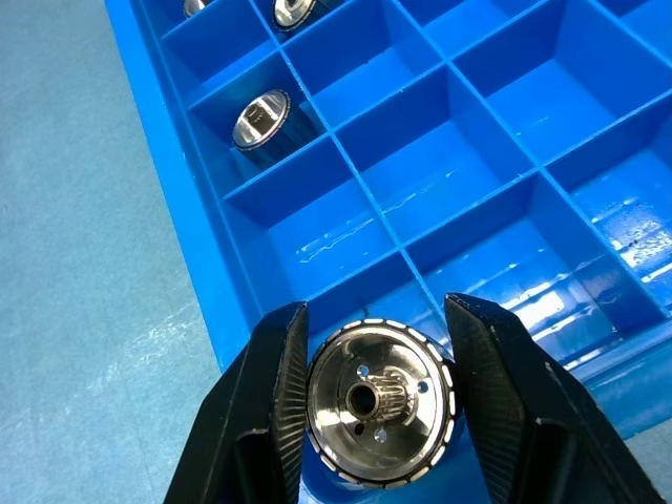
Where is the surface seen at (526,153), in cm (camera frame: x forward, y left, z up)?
(13.3, -6.2, 3.4)

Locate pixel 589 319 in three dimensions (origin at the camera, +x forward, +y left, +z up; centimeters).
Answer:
(14.2, -8.8, -2.1)

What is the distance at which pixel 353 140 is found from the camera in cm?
17.0

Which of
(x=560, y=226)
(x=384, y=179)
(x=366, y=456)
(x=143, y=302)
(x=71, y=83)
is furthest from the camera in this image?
(x=71, y=83)

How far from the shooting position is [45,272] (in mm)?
248

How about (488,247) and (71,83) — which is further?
(71,83)

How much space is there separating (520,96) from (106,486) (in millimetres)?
258

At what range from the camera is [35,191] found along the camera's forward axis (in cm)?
27.6

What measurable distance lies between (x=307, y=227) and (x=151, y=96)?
9.0 centimetres

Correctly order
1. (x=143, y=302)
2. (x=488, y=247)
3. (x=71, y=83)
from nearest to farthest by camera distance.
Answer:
(x=488, y=247) → (x=143, y=302) → (x=71, y=83)

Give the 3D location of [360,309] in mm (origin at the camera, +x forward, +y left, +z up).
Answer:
(165, -10, -20)

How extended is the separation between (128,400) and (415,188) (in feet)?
0.563

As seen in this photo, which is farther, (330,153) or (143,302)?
(143,302)

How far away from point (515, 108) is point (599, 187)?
0.049m

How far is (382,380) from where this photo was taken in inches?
3.71

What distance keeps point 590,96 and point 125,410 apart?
0.835ft

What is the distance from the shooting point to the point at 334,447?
96 mm

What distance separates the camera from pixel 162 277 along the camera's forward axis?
0.724 ft

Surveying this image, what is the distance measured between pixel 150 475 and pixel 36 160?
234 mm

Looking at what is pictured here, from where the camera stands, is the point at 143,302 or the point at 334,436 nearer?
the point at 334,436

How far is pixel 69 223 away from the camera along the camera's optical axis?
0.256 meters

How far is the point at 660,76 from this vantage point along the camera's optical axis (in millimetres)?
131

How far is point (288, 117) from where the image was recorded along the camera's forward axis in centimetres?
18.0
